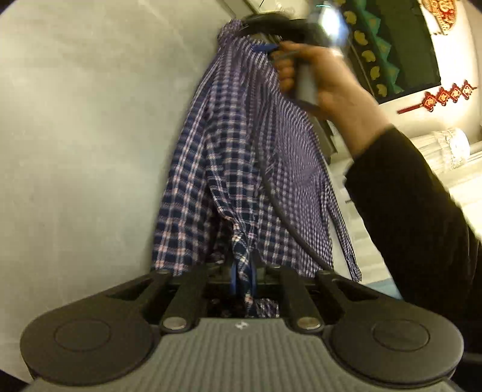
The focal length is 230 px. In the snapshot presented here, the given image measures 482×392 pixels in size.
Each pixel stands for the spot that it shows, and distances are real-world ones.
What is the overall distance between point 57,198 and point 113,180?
0.122ft

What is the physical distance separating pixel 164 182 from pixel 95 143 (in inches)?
2.10

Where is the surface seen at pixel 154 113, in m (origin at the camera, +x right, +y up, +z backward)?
(-0.068, 0.068, -0.149)

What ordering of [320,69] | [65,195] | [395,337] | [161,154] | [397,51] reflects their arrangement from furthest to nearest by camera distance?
1. [397,51]
2. [320,69]
3. [161,154]
4. [65,195]
5. [395,337]

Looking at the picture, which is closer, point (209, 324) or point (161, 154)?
point (209, 324)

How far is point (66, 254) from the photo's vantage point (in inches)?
3.02

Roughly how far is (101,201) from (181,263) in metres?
0.056

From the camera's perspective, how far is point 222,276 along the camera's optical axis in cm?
9.7

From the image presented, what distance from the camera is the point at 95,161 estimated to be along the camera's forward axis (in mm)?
101

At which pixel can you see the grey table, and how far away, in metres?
(75, 121), 0.092 metres

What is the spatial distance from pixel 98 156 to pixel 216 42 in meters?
0.292

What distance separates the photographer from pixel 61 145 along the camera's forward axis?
0.082 metres

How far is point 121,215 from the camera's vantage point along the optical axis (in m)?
0.110

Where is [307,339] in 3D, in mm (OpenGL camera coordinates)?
(18, -39, -54)

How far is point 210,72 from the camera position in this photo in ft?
0.745

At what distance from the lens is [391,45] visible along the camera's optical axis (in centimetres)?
104.1

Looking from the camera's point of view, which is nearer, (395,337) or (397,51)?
(395,337)

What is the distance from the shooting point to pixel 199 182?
0.152m

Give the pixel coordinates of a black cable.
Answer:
(278, 209)
